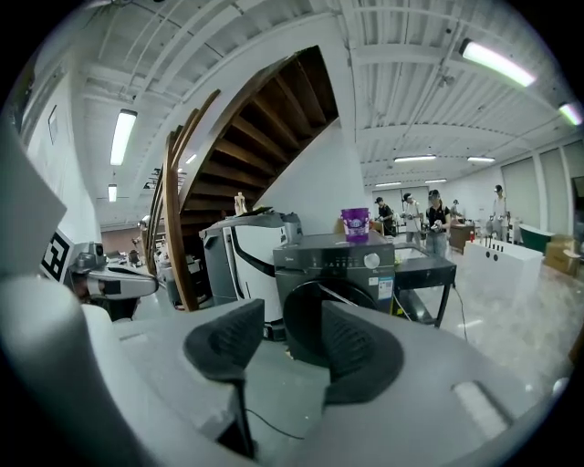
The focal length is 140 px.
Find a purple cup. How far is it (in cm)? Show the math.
Location: (356, 223)
Opposite edges: (344, 225), (368, 225)
Size in pixels = 368 - 344 = 24 px
True size ≈ 13.1 cm
Depth = focal length × true size / size in pixels = 140 × 13.1 / 24 = 76.4 cm
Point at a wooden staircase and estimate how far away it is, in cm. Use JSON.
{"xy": [246, 137], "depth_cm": 121.9}
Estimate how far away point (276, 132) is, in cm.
140.8
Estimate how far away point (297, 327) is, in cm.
67.1
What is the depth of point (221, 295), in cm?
102.5
